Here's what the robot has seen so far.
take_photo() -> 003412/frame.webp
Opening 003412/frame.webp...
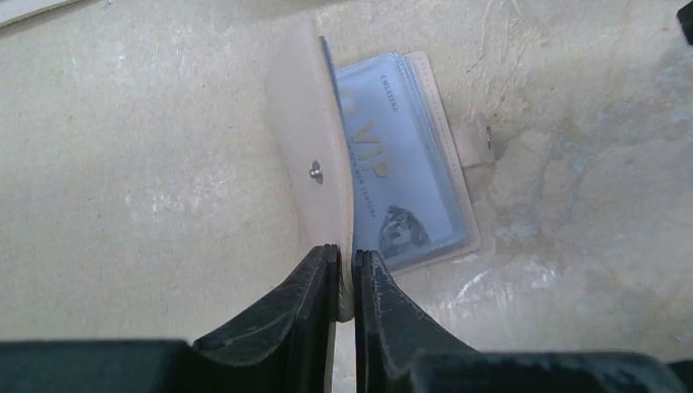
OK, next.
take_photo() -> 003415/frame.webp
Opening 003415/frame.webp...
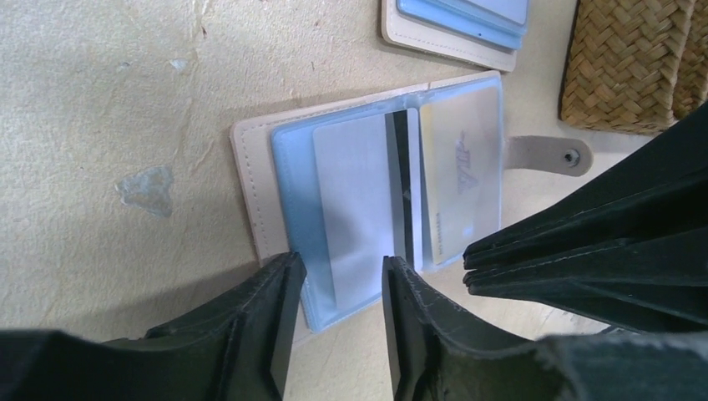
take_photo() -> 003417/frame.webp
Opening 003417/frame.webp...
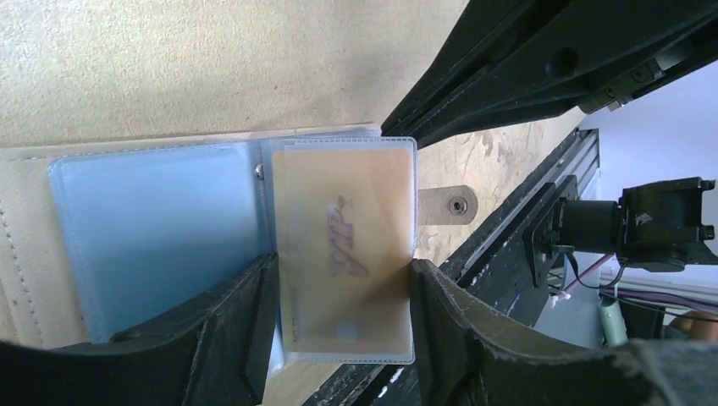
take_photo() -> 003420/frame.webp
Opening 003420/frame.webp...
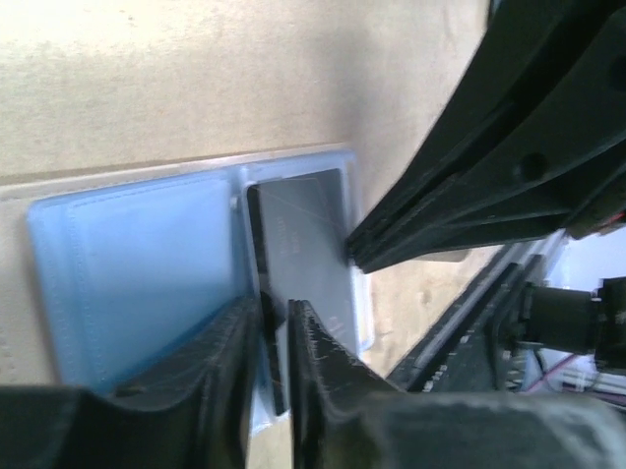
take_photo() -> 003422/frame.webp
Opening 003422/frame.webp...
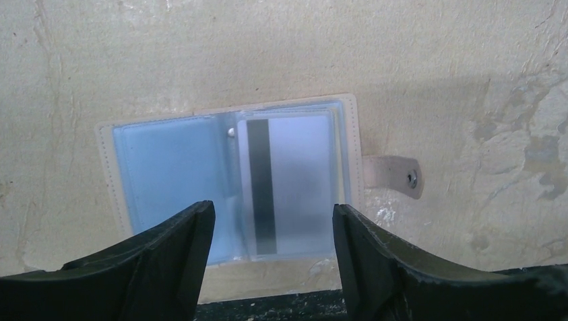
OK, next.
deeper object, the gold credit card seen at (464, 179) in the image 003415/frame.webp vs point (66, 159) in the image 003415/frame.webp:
The gold credit card seen at (464, 179) in the image 003415/frame.webp
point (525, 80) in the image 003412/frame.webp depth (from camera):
22cm
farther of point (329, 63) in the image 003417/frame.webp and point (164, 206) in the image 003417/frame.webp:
Point (329, 63) in the image 003417/frame.webp
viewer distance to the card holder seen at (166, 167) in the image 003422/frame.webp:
18cm
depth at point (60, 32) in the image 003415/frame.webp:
10cm
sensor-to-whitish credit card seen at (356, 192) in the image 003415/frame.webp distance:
16cm
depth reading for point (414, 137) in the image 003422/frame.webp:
19cm
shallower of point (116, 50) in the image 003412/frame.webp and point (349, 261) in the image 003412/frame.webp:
Point (349, 261) in the image 003412/frame.webp
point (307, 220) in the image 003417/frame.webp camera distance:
14cm
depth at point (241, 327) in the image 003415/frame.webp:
8cm
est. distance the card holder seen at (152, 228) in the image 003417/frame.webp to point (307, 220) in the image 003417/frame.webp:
5cm
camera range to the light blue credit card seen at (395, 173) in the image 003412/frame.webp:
21cm
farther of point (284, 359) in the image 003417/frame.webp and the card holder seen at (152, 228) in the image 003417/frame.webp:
Point (284, 359) in the image 003417/frame.webp
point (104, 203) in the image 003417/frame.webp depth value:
11cm
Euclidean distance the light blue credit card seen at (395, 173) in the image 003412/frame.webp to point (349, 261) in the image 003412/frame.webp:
9cm
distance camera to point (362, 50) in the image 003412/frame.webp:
22cm
